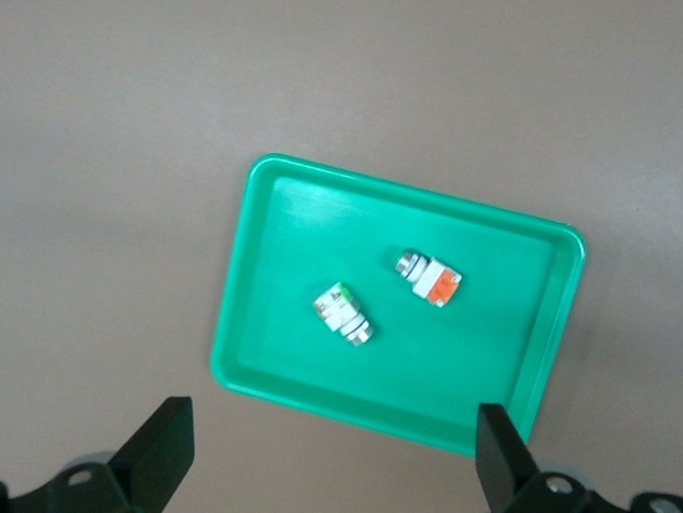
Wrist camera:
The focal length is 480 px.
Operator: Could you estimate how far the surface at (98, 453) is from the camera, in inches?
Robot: 22.5 inches.
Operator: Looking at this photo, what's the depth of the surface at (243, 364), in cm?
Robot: 53.7 centimeters.
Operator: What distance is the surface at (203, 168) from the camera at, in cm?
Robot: I'd estimate 50.9 centimeters.
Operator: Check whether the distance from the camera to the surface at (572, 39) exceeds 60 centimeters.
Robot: no
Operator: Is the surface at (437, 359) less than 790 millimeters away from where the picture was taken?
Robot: yes
